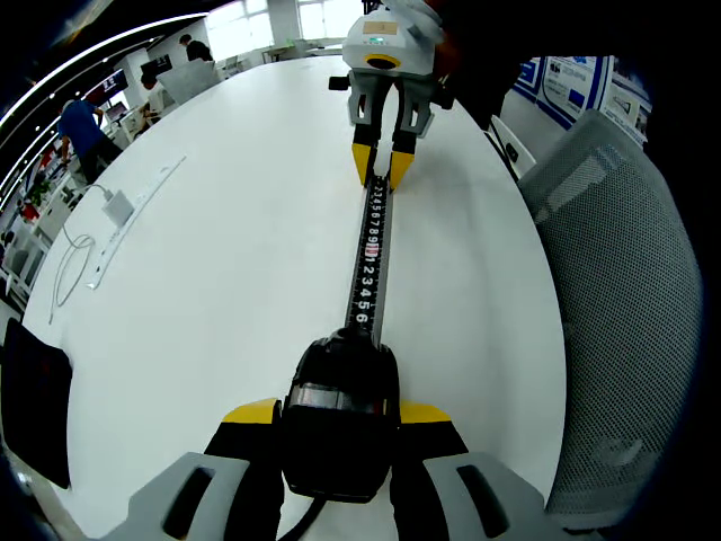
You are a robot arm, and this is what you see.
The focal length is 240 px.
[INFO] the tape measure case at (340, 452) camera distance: 7 cm
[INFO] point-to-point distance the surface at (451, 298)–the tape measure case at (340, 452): 15 cm
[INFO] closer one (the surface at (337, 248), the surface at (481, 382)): The surface at (481, 382)
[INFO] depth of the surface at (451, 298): 19 cm
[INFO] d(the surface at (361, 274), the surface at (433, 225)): 9 cm
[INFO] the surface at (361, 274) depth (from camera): 19 cm
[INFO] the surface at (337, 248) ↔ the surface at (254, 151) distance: 25 cm
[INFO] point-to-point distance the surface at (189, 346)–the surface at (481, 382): 24 cm
